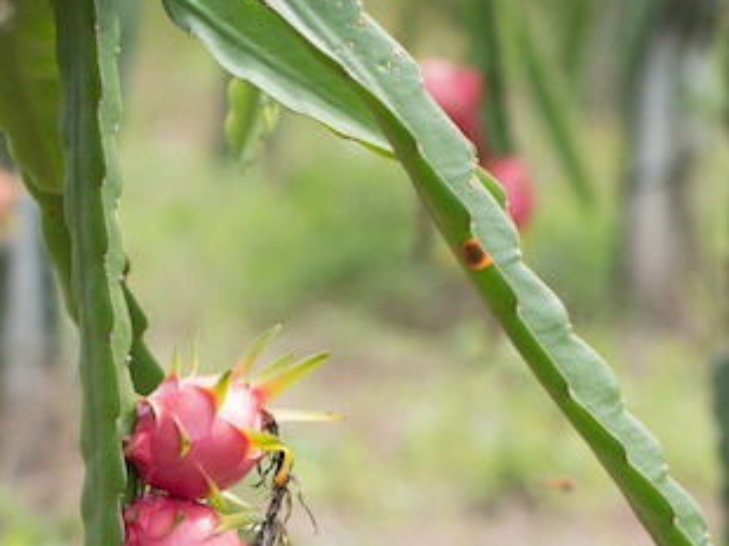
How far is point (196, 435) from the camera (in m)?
2.15
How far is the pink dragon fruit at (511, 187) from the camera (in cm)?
443.1
